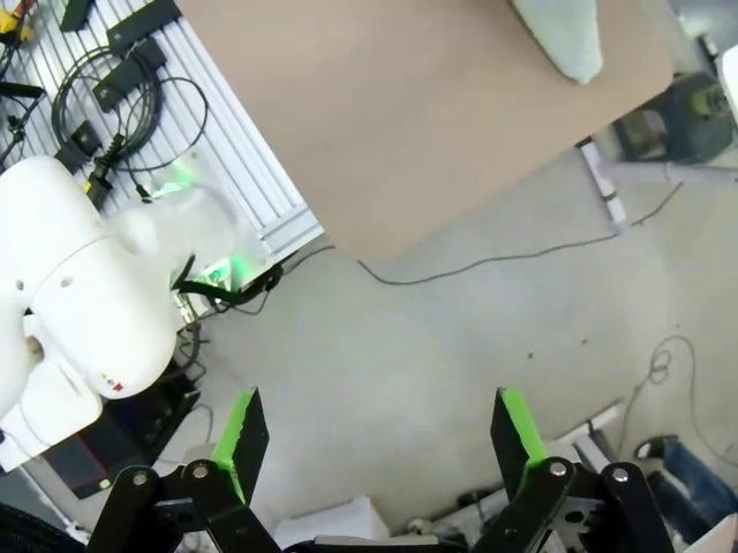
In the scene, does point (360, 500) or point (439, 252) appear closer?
point (439, 252)

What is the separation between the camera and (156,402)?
53.10 inches

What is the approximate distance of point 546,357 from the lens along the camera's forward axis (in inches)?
62.41

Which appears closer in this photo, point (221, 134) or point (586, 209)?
point (221, 134)

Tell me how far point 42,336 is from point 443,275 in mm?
1253

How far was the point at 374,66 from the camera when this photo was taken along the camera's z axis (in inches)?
18.69

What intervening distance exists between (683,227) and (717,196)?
293 millimetres

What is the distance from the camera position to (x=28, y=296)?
27.8cm

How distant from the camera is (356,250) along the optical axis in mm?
534

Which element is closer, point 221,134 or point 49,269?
point 49,269

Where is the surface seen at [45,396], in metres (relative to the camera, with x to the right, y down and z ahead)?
(-0.664, 0.225, 0.650)

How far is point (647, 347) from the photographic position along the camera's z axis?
1595 mm

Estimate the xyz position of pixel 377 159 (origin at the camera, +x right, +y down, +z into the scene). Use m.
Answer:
(0.008, -0.158, 0.506)

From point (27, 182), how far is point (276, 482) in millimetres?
1740

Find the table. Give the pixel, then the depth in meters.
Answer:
[403, 105], 0.489 meters

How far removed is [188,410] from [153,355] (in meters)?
1.283

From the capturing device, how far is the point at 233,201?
2.133 feet

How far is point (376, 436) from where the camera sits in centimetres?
165.4
